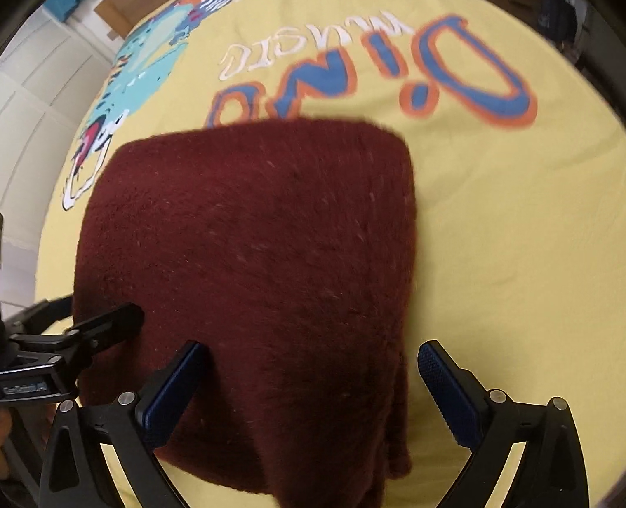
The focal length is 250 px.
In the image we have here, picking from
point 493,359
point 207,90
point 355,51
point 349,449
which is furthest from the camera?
point 207,90

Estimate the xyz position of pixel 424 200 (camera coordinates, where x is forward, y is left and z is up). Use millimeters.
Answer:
(153, -72, 36)

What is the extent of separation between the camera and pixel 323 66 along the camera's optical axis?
21.4 centimetres

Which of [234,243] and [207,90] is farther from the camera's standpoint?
[207,90]

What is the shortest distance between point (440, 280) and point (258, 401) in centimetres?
12.0

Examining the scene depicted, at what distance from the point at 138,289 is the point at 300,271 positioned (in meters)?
0.102

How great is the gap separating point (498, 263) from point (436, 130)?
104 mm

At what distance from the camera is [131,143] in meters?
0.173

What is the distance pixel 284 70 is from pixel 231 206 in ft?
0.681

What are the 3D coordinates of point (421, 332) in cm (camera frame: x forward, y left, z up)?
(13.5, -6.4, -4.6)

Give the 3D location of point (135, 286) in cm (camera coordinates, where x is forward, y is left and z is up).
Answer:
(12.8, 10.9, -1.9)

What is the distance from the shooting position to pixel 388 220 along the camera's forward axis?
0.380 feet

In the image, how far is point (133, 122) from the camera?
33.0 cm

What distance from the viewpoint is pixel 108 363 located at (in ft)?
0.387

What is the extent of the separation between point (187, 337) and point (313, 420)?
75 millimetres

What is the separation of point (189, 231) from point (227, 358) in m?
0.071

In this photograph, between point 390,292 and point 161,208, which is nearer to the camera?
point 390,292

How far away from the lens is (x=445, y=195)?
0.149 metres

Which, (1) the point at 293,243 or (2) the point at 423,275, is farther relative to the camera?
(2) the point at 423,275

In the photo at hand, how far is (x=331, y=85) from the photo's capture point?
0.200 metres

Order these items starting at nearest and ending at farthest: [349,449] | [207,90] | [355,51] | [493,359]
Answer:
[349,449], [493,359], [355,51], [207,90]

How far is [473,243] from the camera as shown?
0.450ft

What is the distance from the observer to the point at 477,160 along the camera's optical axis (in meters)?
0.146
